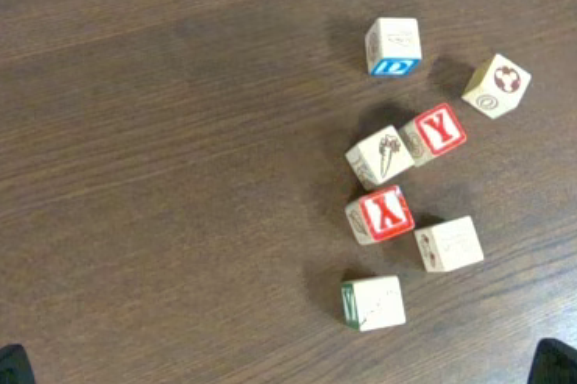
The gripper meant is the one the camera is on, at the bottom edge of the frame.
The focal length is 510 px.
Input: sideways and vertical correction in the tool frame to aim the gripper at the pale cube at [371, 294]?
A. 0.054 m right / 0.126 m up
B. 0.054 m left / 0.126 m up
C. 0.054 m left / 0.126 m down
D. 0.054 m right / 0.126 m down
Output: D
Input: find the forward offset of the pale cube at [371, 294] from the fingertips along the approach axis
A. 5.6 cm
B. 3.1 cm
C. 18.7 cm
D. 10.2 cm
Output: C
